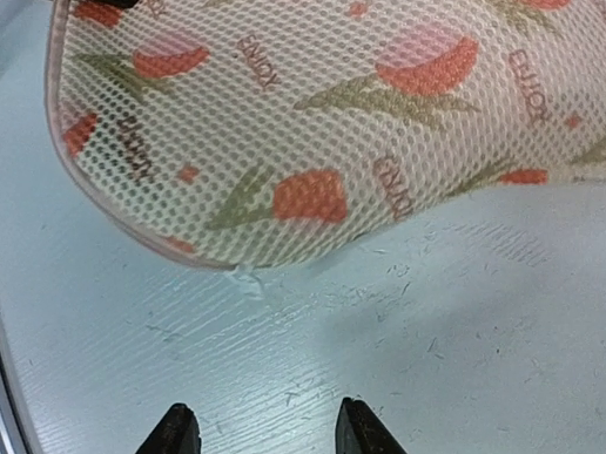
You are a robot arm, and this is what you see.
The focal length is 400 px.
### Estimate the camera's range to pixel x=268, y=189. Roughly is fine.
approx. 12 cm

### Between pixel x=85, y=95 and pixel x=409, y=164, what's the distance? Roughly is fine.
approx. 11 cm

### does pixel x=93, y=185 sit further than 18 cm away from the lens
no

### am i right that pixel x=157, y=62 is further from camera than pixel x=416, y=25
yes

### Can you tell how far pixel x=85, y=95 is from the camera? Roughly is fine.
approx. 13 cm

